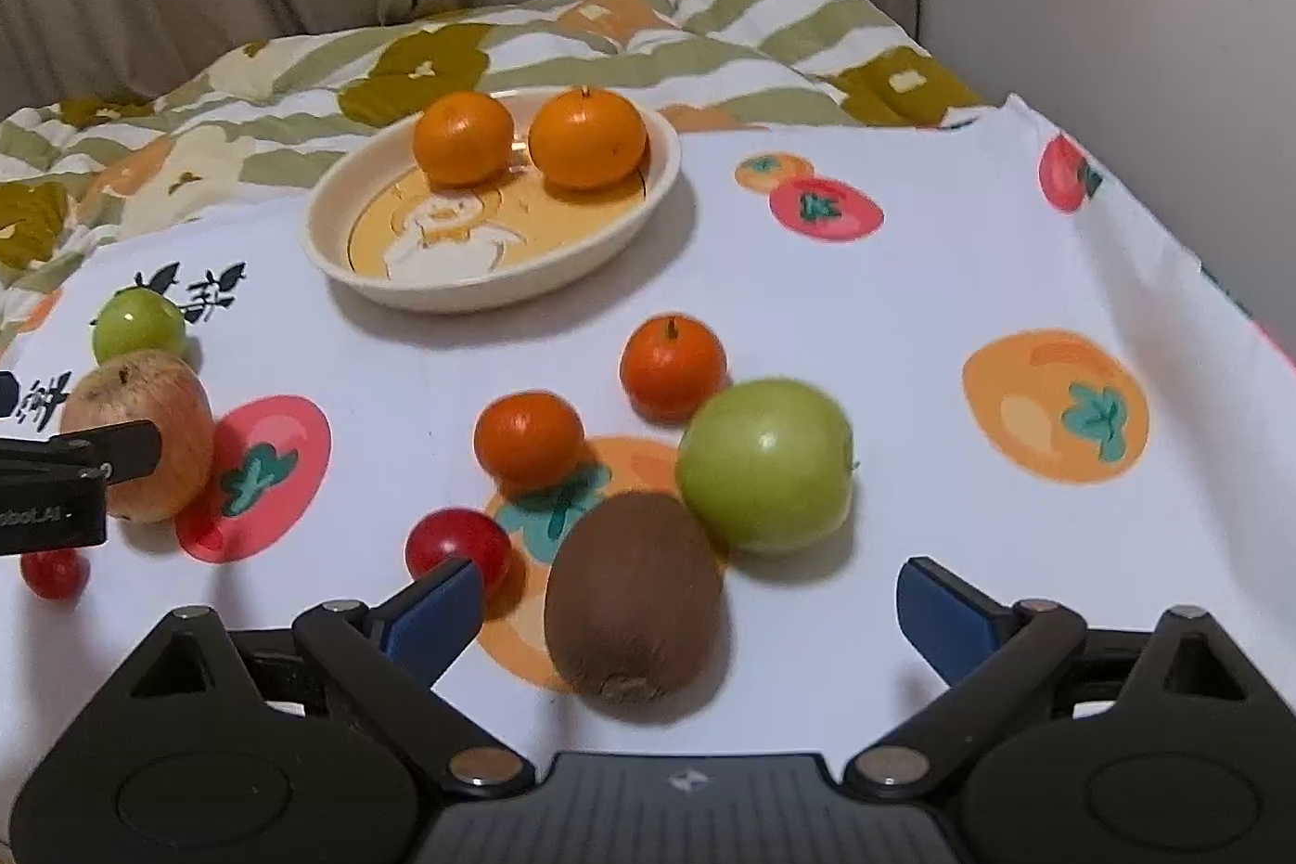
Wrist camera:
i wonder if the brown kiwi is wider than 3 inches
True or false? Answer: False
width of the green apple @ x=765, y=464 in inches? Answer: 2.0 inches
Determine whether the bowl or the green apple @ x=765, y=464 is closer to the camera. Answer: The green apple
